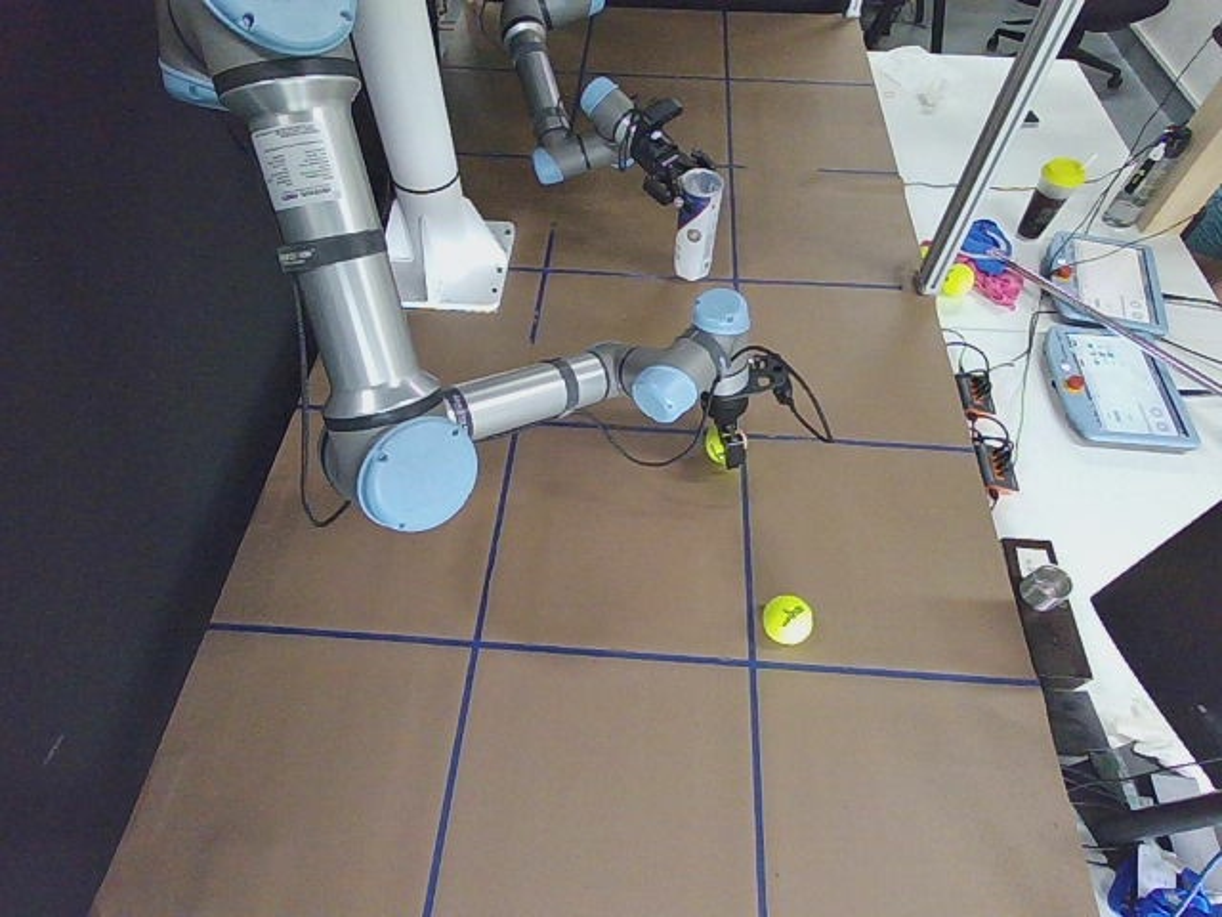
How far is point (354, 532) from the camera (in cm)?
112.6
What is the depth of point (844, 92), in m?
1.880
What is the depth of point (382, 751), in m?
0.938
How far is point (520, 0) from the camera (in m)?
1.512
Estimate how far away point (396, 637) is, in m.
1.029
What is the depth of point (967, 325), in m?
1.537
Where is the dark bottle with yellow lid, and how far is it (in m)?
(1058, 176), 1.560 m
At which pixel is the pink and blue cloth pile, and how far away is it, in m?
(988, 247), 1.646 m
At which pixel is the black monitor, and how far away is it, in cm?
(1167, 608), 87.8 cm
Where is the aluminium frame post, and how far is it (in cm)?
(1049, 31), 101.8 cm
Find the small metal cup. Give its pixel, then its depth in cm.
(1043, 589), 107.9 cm
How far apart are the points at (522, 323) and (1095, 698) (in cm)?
114.2
